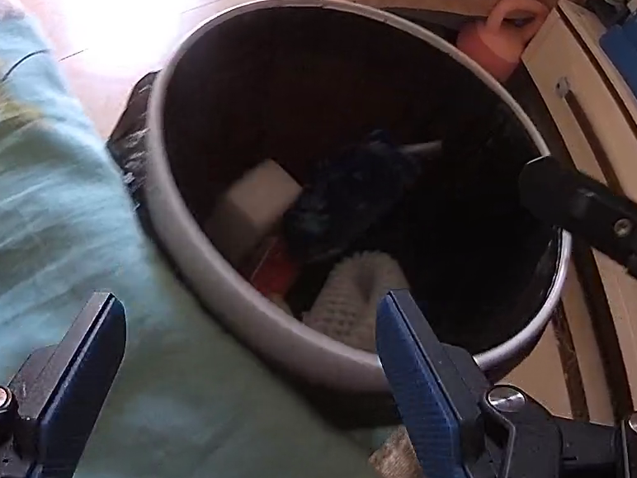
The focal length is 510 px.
To slide the white sponge block seen at 262,194 away from the blue tissue wrapper, which way should I push it, right or left, from the camera's view?
Answer:
Left
If the photo were rotated 180 degrees, which side of the white sponge block seen at 262,194 would the blue tissue wrapper be on, left or right?
Answer:
Left
Should the camera swing left or right to carry the black trash bin seen at 180,223 away from the centre of the view?
Answer:
Right
